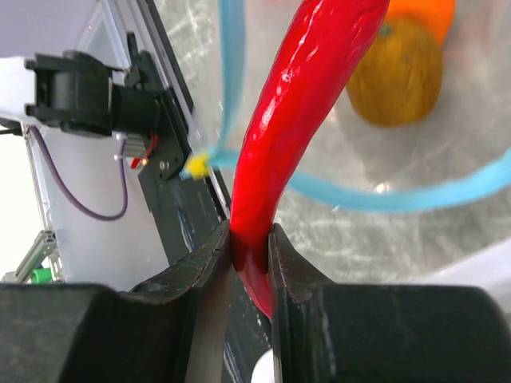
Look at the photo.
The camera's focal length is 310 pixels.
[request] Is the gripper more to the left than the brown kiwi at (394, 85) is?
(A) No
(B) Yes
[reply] (B) Yes
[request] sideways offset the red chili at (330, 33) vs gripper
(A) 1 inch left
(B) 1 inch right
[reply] (B) 1 inch right
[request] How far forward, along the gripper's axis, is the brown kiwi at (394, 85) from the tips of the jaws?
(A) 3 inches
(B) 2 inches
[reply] (A) 3 inches
